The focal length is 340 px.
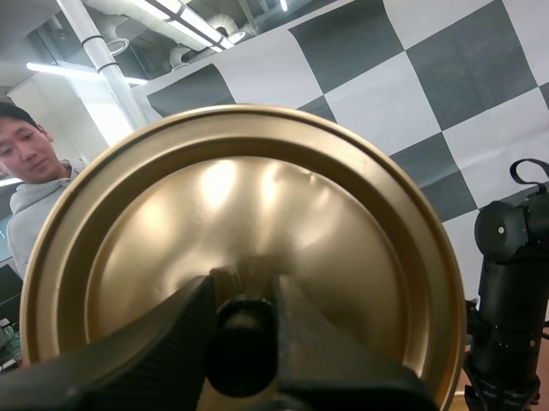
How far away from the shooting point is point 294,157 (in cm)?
14.8

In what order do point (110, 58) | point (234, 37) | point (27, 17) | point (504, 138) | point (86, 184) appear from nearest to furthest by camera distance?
point (86, 184) < point (504, 138) < point (110, 58) < point (27, 17) < point (234, 37)

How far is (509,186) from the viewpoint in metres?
0.583

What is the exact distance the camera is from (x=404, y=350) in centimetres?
14.8

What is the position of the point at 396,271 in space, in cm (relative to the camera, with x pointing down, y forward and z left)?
(3.0, 14.9, -5.2)

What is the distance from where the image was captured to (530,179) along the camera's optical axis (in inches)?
22.56

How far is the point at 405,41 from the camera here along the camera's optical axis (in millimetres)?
573

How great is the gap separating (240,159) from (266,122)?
2.0 centimetres

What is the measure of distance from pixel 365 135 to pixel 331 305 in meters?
0.525

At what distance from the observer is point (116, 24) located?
332.4 centimetres

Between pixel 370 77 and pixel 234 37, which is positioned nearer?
pixel 370 77

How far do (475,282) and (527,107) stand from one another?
1.045ft

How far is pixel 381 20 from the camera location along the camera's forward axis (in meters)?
0.575

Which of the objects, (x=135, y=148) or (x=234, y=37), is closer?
(x=135, y=148)

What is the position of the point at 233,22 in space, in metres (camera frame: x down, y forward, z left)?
(-2.526, 4.582, 0.647)

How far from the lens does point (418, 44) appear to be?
569 mm

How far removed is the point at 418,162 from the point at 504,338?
363 mm

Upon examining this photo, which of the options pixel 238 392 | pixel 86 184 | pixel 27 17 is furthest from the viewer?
pixel 27 17

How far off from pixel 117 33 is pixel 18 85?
1.528 meters

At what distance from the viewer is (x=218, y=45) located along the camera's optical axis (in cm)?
410.7

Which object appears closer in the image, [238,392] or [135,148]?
[238,392]

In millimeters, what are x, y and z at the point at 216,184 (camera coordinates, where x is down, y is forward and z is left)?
(-9, 147, 28)

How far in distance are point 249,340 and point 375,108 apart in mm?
576
